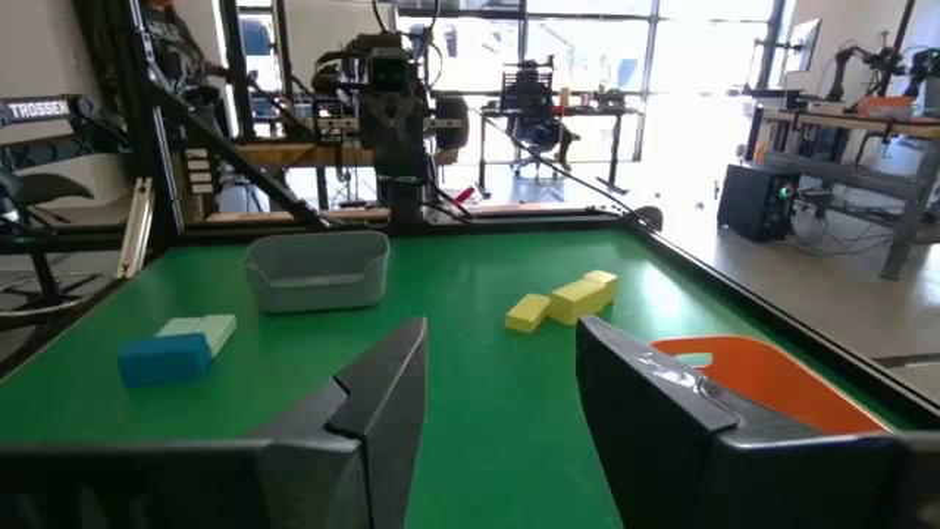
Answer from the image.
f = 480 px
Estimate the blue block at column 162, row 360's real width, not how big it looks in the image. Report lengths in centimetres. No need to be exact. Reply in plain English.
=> That'd be about 4 cm.
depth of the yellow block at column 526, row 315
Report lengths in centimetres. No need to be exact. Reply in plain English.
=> Around 49 cm.
